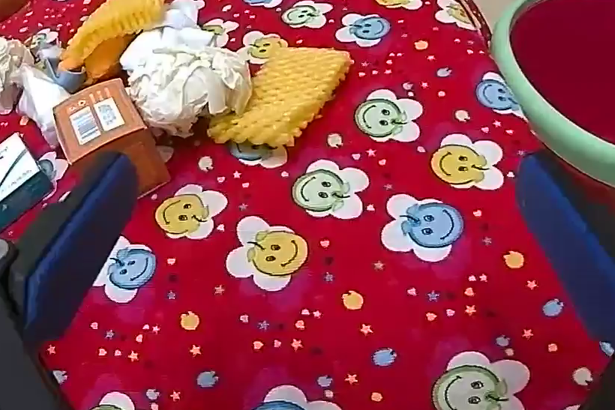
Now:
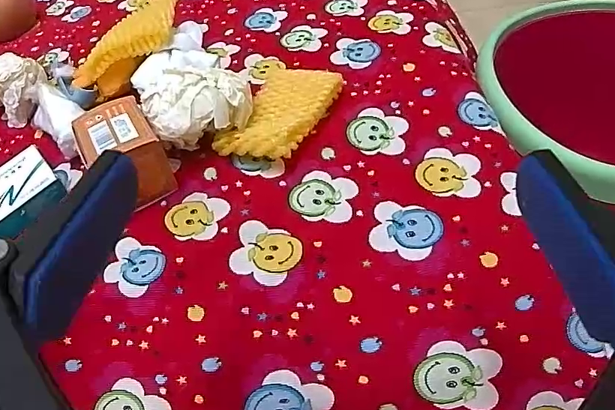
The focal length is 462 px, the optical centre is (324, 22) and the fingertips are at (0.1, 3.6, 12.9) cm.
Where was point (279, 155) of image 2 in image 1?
[281, 143]
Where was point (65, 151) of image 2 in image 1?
[50, 139]
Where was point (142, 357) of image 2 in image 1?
[132, 369]
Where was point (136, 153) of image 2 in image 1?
[123, 142]
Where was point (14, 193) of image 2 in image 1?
out of view
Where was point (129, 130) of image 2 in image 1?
[114, 116]
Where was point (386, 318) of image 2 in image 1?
[401, 326]
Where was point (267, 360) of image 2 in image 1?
[269, 375]
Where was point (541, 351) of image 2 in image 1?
[571, 362]
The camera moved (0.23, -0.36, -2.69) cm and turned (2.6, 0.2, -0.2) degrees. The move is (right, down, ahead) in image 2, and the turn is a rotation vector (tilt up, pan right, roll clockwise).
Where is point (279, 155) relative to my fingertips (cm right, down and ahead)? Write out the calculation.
Match in image 1: (281, 143)
Lens distortion: too large to triangulate
Depth by eye: about 25.0 cm
Right of the camera: about -2.5 cm
Down from the camera: about 7.5 cm
From the fingertips = (right, down, depth) - fingertips = (-2.5, 7.5, 25.0) - (0.1, 3.6, 12.9) = (-2.6, 3.9, 12.1) cm
Would closing now pinch that exact spot? no
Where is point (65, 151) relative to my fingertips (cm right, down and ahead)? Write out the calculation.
Match in image 1: (50, 139)
Lens distortion: too large to triangulate
Depth by eye: about 26.7 cm
Right of the camera: about -17.5 cm
Down from the camera: about 8.7 cm
From the fingertips = (right, down, depth) - fingertips = (-17.5, 8.7, 26.7) - (0.1, 3.6, 12.9) = (-17.6, 5.1, 13.8) cm
Would closing now pinch that exact spot? no
